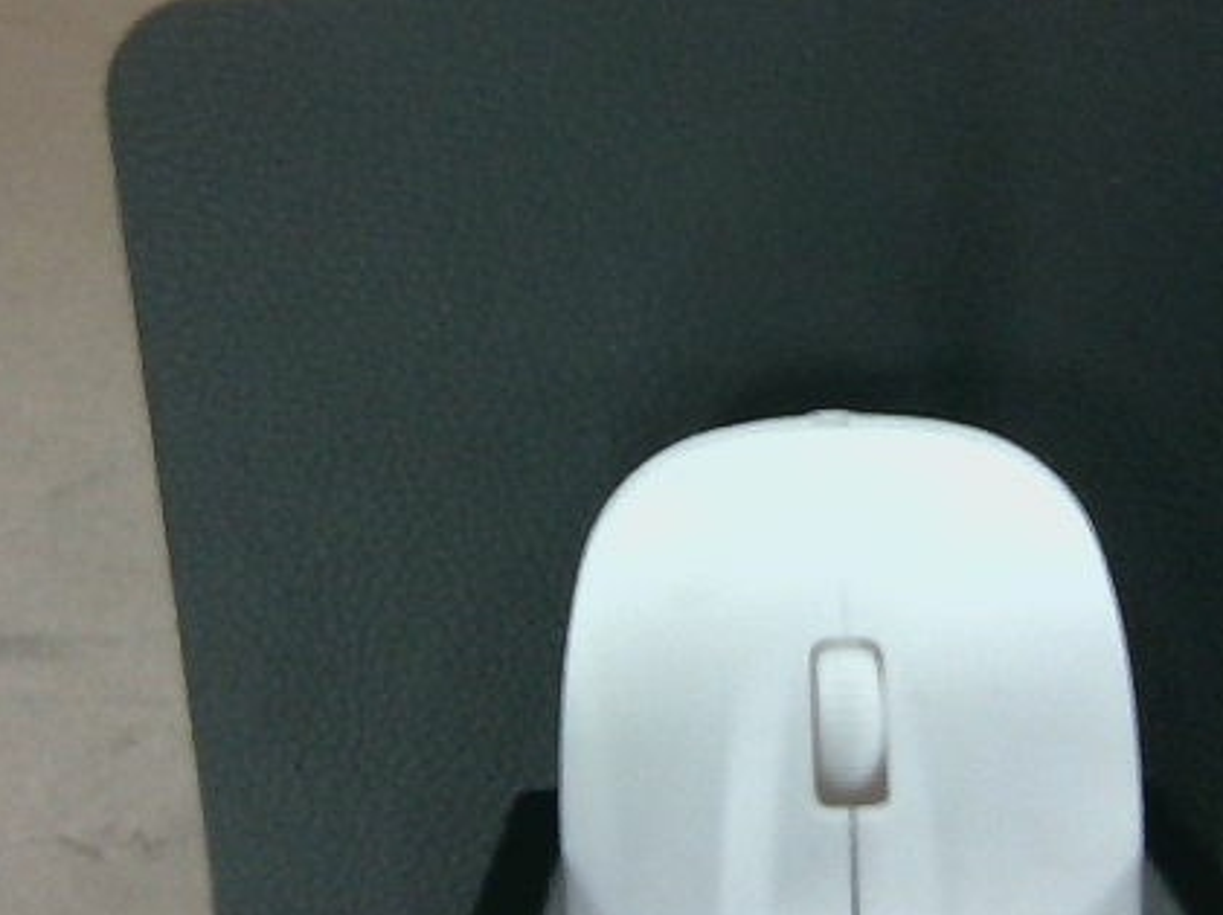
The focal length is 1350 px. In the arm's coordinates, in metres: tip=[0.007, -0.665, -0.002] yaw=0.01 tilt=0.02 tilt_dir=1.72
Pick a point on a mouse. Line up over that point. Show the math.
Mouse: pixel (852, 826)
Where the gripper would land: (837, 855)
Error right in the image ≈ 0.000 m
Error up in the image ≈ 0.015 m
Image right, in the arm's axes = (cos(yaw), sin(yaw)) = (cos(0.01), sin(0.01)) = (1.000, 0.010)
Image up, in the arm's axes = (-sin(yaw), cos(yaw)) = (-0.010, 1.000)
Move = error right · image right + error up · image up = 0.000 · (1.000, 0.010) + 0.015 · (-0.010, 1.000) = (0.000, 0.015) m
New position = tip + move = (0.007, -0.665) + (0.000, 0.015) = (0.007, -0.650) m
Distance to move = √(0.000² + 0.015²) = 0.015 m
Lined up already (within 0.02 m)? 0.015 < 0.02, so yes
